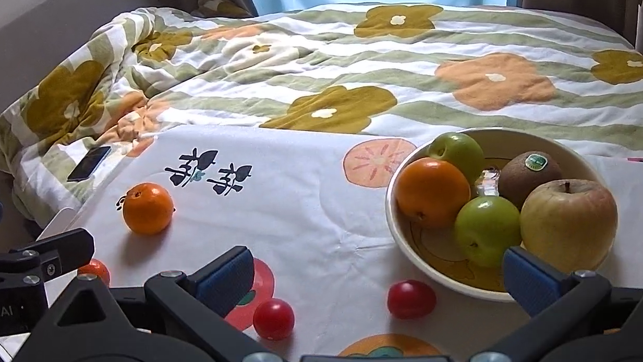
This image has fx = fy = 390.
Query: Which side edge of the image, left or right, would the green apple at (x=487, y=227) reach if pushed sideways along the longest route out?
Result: left
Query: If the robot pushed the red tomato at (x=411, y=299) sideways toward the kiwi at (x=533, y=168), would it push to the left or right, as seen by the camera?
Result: right
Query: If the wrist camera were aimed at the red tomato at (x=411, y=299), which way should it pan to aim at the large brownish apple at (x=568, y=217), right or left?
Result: right
